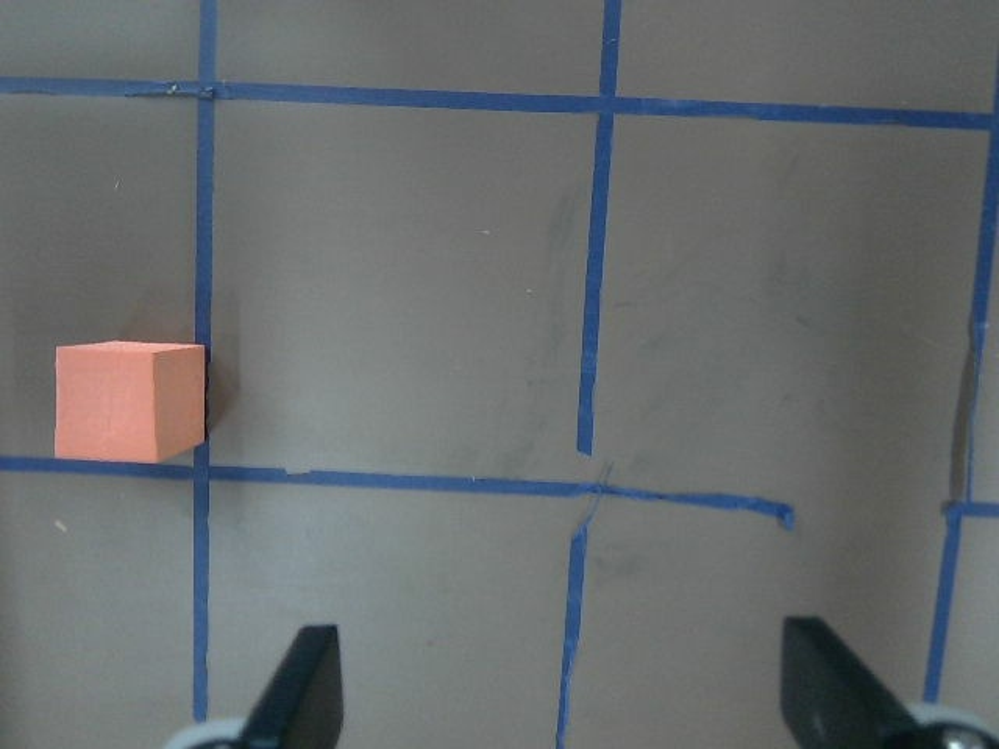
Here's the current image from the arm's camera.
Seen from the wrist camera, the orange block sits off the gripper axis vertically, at 20 millimetres up.
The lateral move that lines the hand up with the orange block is 222 millimetres to the left.
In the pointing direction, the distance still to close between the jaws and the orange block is 244 millimetres.
